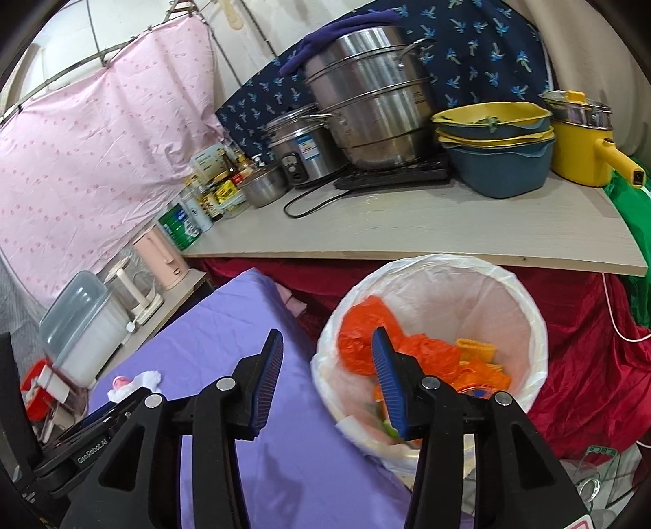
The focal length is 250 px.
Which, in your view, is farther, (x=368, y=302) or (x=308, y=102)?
(x=308, y=102)

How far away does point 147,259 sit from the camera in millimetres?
790

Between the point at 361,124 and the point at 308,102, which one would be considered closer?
the point at 361,124

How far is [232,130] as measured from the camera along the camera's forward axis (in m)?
1.117

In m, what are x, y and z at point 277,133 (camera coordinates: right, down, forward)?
(-0.159, -0.446, 0.703)

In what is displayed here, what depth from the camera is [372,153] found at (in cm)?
49.6

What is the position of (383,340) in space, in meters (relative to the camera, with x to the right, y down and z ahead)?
(0.025, 0.030, 0.107)

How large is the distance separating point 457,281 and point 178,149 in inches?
50.76

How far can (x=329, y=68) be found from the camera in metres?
0.375

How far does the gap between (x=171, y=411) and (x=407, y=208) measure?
1.497 feet

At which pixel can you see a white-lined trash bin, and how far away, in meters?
[529, 318], 0.194 meters

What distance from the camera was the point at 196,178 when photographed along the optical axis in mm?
1086

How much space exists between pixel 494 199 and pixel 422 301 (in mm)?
225

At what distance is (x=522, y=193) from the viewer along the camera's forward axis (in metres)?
0.324

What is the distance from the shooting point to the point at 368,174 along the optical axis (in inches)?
21.28

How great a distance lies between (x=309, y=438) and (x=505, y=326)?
0.888ft

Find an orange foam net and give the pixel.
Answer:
[476, 350]

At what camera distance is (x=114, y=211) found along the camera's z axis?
769mm

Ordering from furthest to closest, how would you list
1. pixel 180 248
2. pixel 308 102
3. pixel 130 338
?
pixel 180 248, pixel 308 102, pixel 130 338
